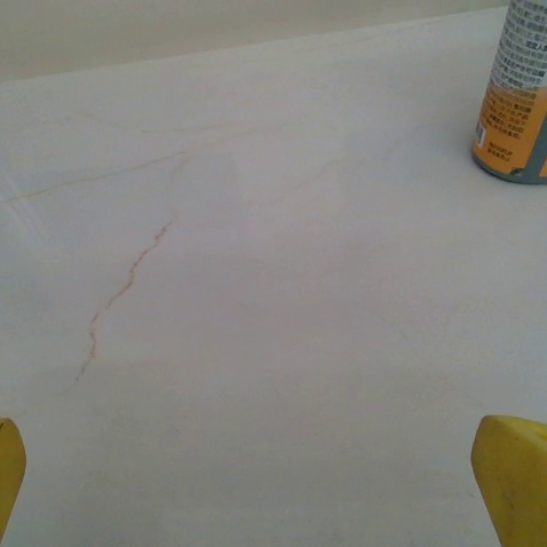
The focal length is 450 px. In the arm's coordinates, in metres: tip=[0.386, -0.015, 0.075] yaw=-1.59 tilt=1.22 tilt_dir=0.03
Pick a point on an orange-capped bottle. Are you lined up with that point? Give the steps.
Orange-capped bottle: at (541, 92)
Where the gripper would land if lowered vertically: (273, 525)
Gap right in the image ≈ 0.123 m
Gap up in the image ≈ 0.143 m
Image right, in the arm's axes = (cos(yaw), sin(yaw)) = (cos(-1.59), sin(-1.59)) = (-0.019, -1.000)
Image up, in the arm's axes = (-sin(yaw), cos(yaw)) = (1.000, -0.019)
Move = gap right · image right + gap up · image up = 0.123 · (-0.019, -1.000) + 0.143 · (1.000, -0.019) = (0.141, -0.126) m
Goal = tip + move = (0.386, -0.015) + (0.141, -0.126) = (0.527, -0.141) m
Length of the move = √(0.141² + (-0.126)²) = 0.189 m
Lined up (within 0.02 m)? 0.189 ≥ 0.02, so no
